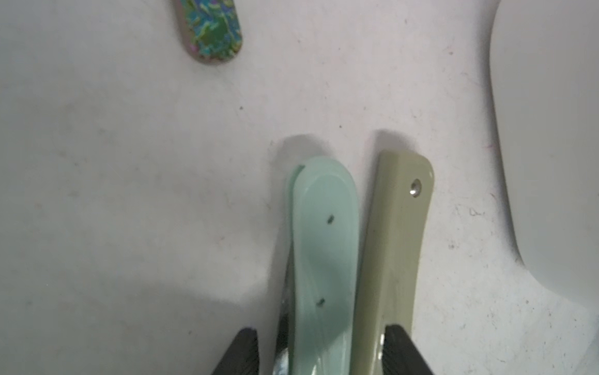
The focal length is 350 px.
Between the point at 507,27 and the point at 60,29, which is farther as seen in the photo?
the point at 507,27

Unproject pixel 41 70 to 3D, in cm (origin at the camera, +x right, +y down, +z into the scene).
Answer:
(-5.2, -2.2, 7.0)

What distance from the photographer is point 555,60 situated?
0.107 meters

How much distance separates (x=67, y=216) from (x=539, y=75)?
142 millimetres

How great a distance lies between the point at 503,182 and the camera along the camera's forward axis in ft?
0.494

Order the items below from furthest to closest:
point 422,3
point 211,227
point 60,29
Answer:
1. point 422,3
2. point 211,227
3. point 60,29

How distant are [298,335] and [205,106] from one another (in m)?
0.064

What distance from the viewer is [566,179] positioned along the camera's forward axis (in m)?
0.118

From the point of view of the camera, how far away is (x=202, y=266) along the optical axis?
3.64 inches

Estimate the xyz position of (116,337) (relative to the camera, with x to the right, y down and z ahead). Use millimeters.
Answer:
(-42, 32, 85)

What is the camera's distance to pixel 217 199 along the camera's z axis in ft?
0.300

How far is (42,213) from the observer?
0.244 ft

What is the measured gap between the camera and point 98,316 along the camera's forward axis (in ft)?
0.272

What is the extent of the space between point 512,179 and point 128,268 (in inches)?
5.44

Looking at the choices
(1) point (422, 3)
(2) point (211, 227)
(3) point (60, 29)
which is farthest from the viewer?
(1) point (422, 3)

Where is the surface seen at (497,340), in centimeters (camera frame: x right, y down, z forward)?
(9.0, 6.4, 16.5)

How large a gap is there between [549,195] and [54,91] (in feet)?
0.505

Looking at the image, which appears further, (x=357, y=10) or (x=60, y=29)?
(x=357, y=10)

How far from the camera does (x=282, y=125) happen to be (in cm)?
9.7

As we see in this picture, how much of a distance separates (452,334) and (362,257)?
0.062m

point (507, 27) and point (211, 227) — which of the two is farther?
point (507, 27)

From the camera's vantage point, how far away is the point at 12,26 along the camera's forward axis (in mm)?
66
